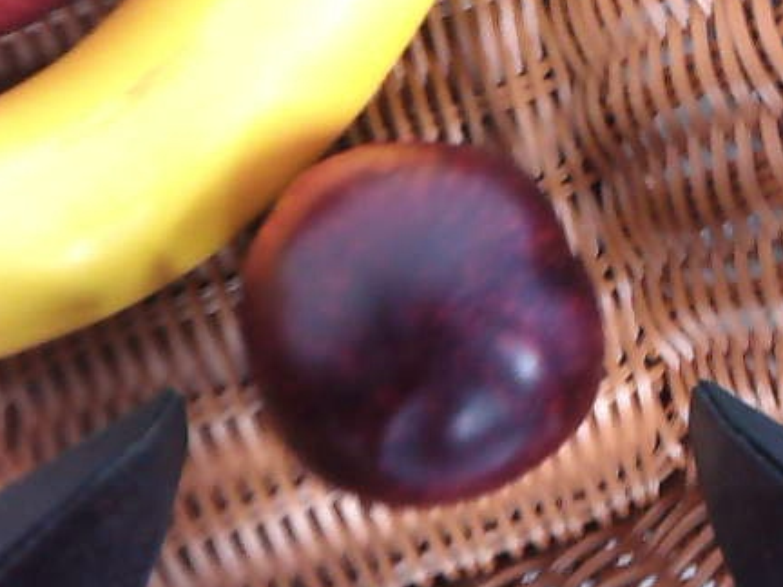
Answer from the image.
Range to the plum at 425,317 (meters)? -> 0.114 meters
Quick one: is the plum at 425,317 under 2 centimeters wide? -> No
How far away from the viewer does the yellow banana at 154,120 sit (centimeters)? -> 13.1 centimeters
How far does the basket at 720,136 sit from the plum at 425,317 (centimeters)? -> 6.8 centimeters
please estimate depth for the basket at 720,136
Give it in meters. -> 0.148 meters
